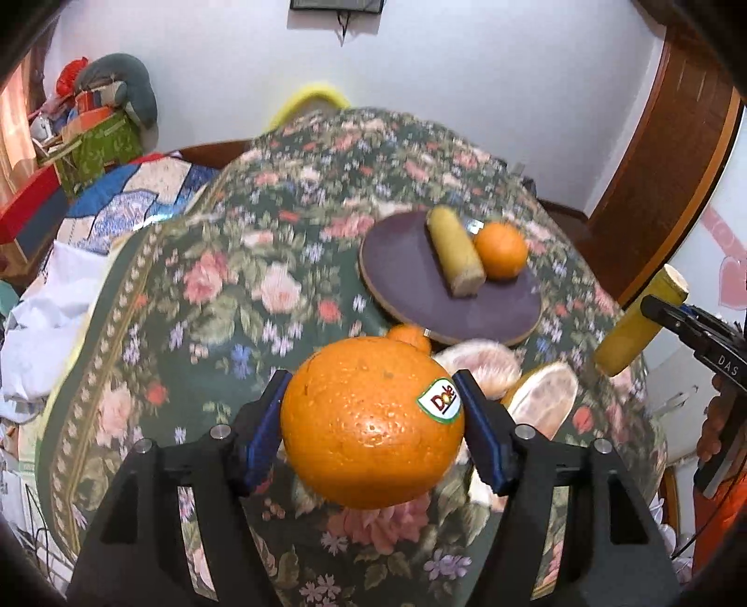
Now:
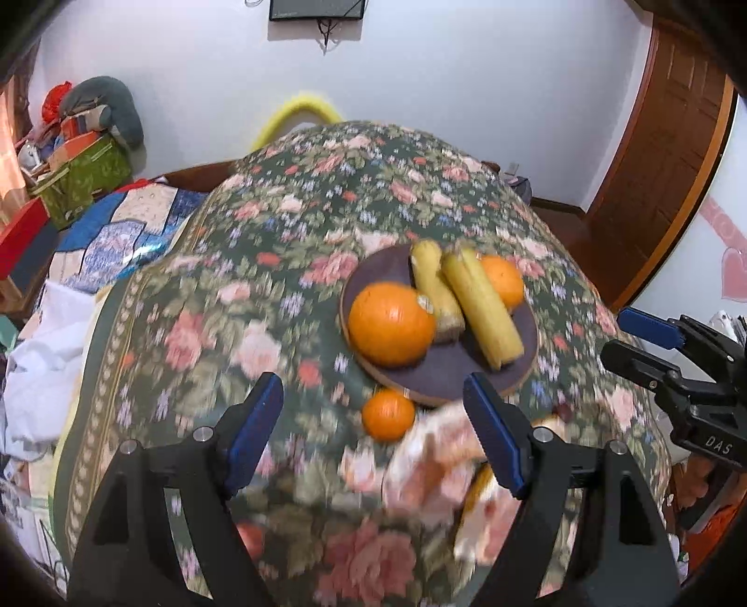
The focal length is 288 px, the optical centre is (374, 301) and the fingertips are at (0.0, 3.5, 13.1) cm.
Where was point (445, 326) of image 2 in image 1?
[459, 279]
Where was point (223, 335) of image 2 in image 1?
[246, 272]
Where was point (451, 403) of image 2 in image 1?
[467, 341]
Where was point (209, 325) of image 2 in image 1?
[232, 264]
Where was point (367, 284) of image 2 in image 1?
[385, 240]
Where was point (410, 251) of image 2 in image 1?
[426, 215]
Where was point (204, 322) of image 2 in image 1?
[226, 262]
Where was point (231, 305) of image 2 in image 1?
[254, 248]
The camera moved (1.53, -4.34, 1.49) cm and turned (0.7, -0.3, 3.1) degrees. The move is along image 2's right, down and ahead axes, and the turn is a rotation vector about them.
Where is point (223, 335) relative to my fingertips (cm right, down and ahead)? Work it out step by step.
In image 1: (246, 272)
Lens distortion: too large to triangulate
Estimated depth ≈ 21.2 cm
Right of the camera ≈ -12.3 cm
Down from the camera ≈ 2.8 cm
Offset = (right, down, depth) − fingertips = (-12.3, 2.8, 21.2) − (0.0, 3.5, 13.1) = (-12.3, -0.7, 8.1) cm
Between the fingers? no
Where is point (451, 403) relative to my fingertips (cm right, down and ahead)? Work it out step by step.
In image 1: (467, 341)
Lens distortion: too large to triangulate
Estimated depth ≈ 19.1 cm
Right of the camera ≈ 5.5 cm
Down from the camera ≈ 7.3 cm
Offset = (right, down, depth) − fingertips = (5.5, 7.3, 19.1) − (0.0, 3.5, 13.1) = (5.5, 3.8, 6.0) cm
Between the fingers? no
